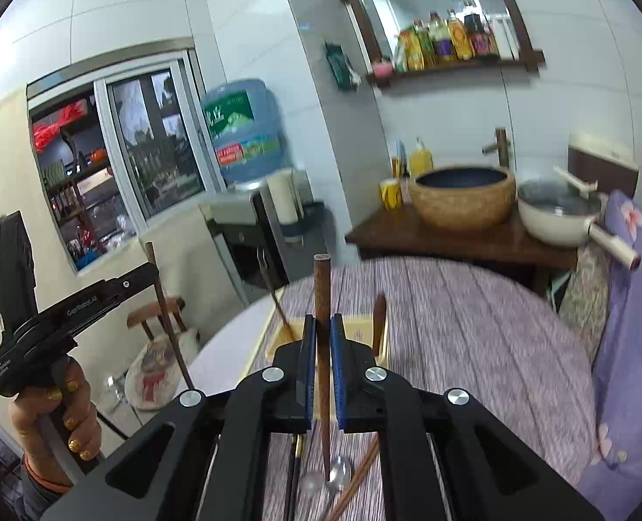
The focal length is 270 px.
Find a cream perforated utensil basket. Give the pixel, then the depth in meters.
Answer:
[365,332], 0.327 meters

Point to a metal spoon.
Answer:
[337,469]

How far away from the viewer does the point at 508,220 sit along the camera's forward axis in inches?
28.19

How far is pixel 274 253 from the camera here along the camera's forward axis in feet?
3.12

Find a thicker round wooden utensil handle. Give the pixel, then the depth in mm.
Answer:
(322,287), 110 mm

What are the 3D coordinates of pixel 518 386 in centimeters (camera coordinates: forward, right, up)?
(28.9, 29.8, -19.3)

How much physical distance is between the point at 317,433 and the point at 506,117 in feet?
3.75

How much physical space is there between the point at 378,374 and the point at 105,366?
1153mm

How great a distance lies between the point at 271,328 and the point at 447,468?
1.872 ft

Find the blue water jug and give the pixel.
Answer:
[244, 126]

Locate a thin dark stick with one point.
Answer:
(282, 313)

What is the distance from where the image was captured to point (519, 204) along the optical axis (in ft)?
1.93

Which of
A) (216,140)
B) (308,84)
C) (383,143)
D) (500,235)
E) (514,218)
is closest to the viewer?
(500,235)

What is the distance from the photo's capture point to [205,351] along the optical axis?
0.56m

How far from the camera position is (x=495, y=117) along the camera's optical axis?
30.04 inches

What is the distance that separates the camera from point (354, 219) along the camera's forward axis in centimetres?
100.8

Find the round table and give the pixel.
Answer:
(473,321)

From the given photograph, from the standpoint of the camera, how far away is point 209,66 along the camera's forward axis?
917 millimetres

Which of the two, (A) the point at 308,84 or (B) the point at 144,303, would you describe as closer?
(A) the point at 308,84

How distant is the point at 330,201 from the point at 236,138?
42.6 centimetres

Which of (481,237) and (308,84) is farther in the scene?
(308,84)

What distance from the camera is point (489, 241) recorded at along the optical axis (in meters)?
0.65

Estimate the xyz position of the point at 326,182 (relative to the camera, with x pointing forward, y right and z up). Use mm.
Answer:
(976, 19, 293)
